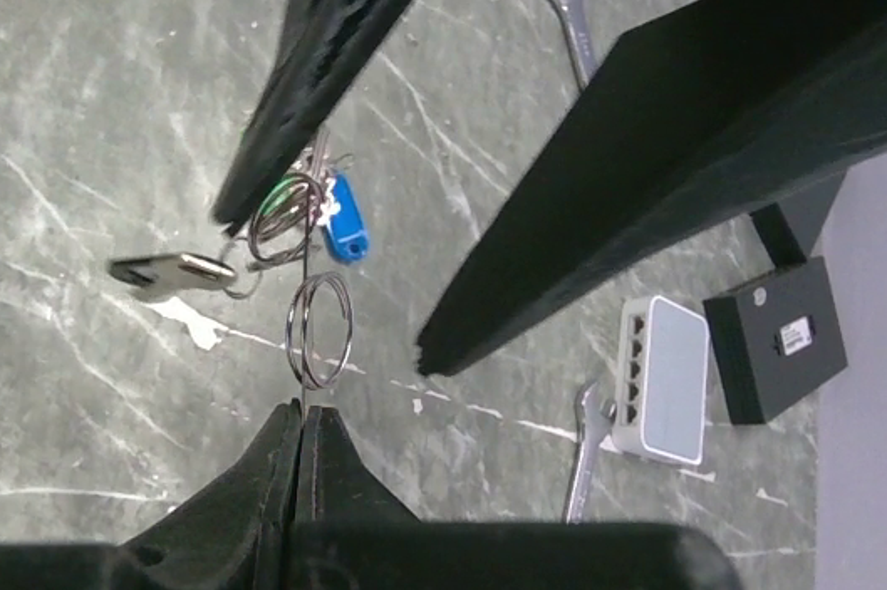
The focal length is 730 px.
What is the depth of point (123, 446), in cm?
29.8
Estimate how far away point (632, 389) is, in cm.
47.3
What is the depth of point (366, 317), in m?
0.372
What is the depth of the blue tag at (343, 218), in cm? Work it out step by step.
Physical span ≈ 4.5 cm
Edge pixels: (335, 176), (352, 263)
Apparent span = √((352 − 335)² + (263 − 176)²) = 89 px
Depth = focal length × physical span / apparent span = 730 × 4.5 / 89 = 36.9 cm
